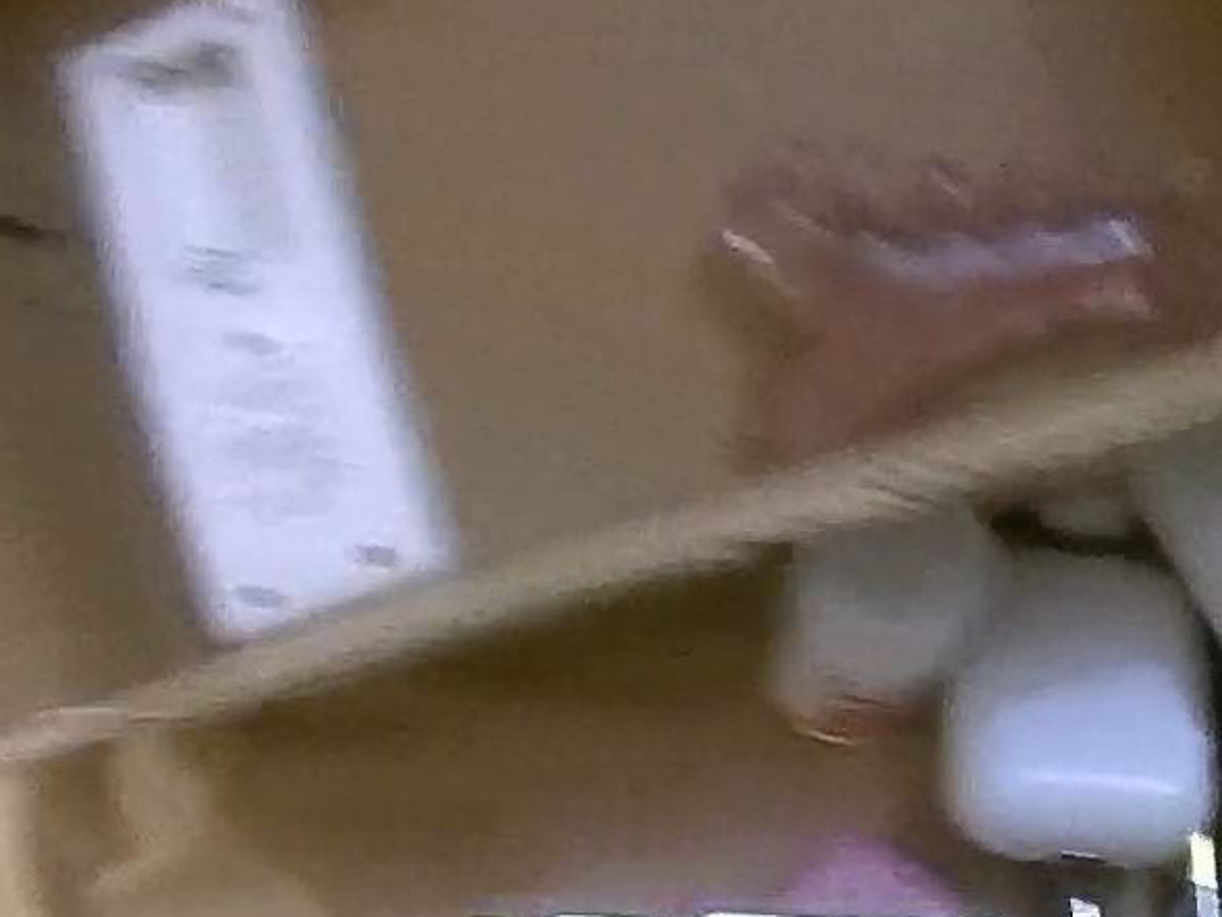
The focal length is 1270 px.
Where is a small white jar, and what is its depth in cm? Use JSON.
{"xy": [876, 615], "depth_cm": 19.8}
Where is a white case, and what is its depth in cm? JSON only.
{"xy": [1073, 737], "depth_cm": 19.8}
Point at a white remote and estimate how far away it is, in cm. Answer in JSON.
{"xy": [254, 322], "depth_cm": 22.7}
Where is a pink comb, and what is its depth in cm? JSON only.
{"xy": [938, 260], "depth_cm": 23.4}
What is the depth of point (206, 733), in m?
0.230
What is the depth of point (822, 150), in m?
0.236
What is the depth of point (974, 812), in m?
0.200
